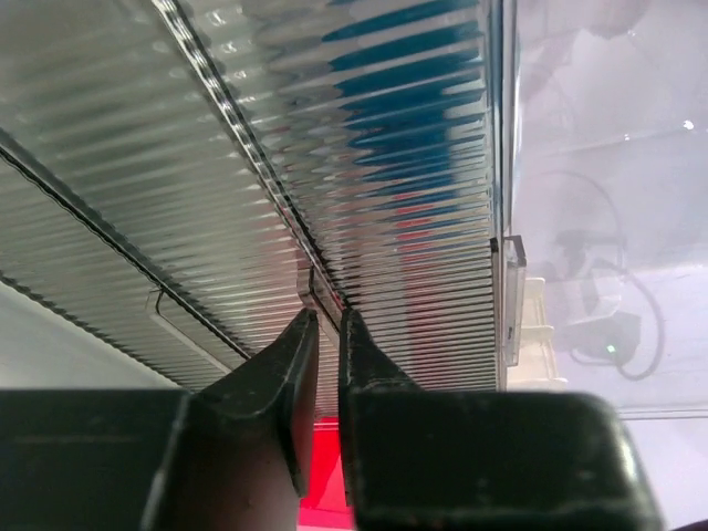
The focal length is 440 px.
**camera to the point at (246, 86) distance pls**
3.5 inches

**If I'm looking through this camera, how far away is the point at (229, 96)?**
3.6 inches

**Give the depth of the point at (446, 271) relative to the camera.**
5.2 inches

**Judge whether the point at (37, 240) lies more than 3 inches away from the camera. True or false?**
true

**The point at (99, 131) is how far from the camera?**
3.8 inches

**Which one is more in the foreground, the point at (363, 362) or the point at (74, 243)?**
the point at (363, 362)

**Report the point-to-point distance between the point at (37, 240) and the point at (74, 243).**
0.5 inches

